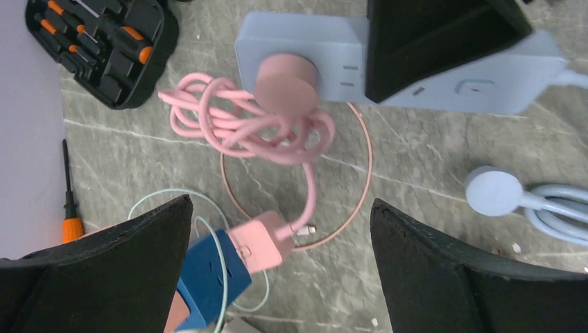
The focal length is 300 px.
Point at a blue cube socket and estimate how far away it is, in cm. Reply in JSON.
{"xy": [208, 275], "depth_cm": 24.3}
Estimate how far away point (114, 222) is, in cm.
42.9
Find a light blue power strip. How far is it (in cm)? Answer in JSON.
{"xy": [342, 55], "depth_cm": 16.0}
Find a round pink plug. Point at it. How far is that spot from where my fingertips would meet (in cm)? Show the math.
Where the fingertips would meet: at (280, 203), depth ≈ 14.9 cm
Round pink plug: at (286, 83), depth ≈ 15.8 cm
Ahead = object depth - fingertip depth = 15.8 - 14.9 = 0.9 cm
Right of the fingertips ≈ 0.2 cm
Down from the fingertips ≈ -6.2 cm
Straight-line distance = √(ahead² + right² + down²) = √(0.9² + 0.2² + (-6.2)²) = 6.3 cm
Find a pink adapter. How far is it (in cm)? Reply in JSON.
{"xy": [260, 240], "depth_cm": 25.8}
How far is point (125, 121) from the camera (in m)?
0.41
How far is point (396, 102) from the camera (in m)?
0.19
